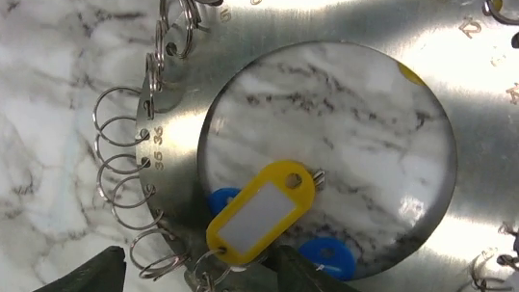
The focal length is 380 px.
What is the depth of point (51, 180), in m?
0.181
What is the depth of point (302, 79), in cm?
12.4
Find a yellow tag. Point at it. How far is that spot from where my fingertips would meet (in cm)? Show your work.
Where the fingertips would meet: pixel (198, 253), depth ≈ 14.9 cm
Yellow tag: pixel (279, 196), depth ≈ 13.3 cm
Ahead = object depth - fingertip depth = 13.3 - 14.9 = -1.6 cm
Right of the fingertips ≈ 2.9 cm
Down from the fingertips ≈ -2.2 cm
Distance = sqrt(ahead^2 + right^2 + down^2) = sqrt((-1.6)^2 + 2.9^2 + (-2.2)^2) = 4.0 cm
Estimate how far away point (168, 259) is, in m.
0.175
